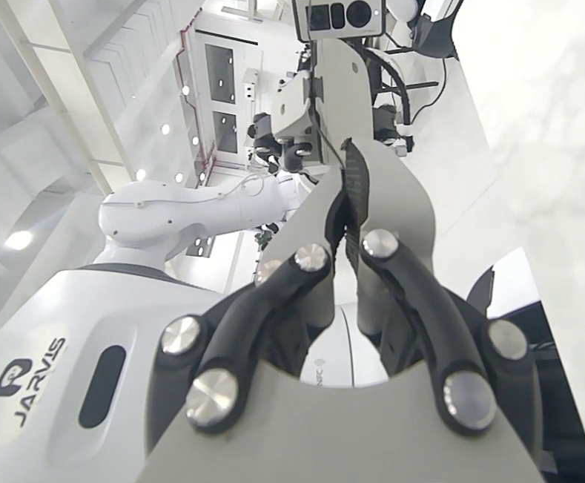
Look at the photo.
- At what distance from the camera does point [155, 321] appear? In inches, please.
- 17.9 inches
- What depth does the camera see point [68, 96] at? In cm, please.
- 464.4 centimeters
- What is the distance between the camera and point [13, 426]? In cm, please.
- 38.6 centimeters
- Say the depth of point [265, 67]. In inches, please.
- 212.7 inches
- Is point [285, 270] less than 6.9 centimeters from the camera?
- Nope
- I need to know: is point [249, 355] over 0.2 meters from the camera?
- Nope
